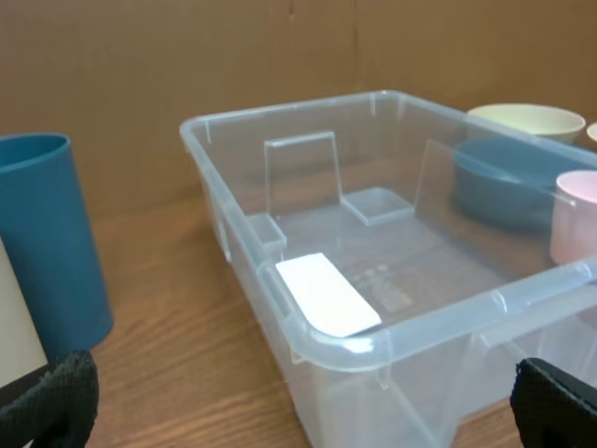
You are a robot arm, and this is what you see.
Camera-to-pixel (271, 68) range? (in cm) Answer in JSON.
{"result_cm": 58.4}
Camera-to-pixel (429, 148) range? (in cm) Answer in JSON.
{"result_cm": 48.4}
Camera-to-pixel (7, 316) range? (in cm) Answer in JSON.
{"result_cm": 23.5}
